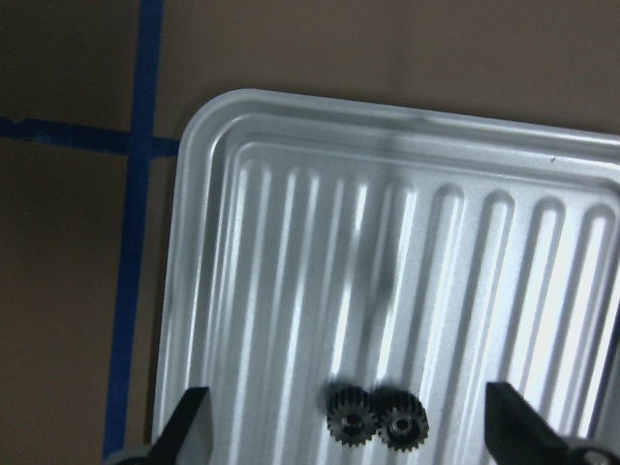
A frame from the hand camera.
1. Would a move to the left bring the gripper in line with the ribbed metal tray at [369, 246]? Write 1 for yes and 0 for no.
0
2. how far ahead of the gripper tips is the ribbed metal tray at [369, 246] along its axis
36 mm.
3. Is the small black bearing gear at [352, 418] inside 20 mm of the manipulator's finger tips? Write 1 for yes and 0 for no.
0
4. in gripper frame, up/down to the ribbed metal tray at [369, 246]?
48 mm up.
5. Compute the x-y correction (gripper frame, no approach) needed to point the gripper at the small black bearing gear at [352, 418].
5 mm right; 26 mm down.
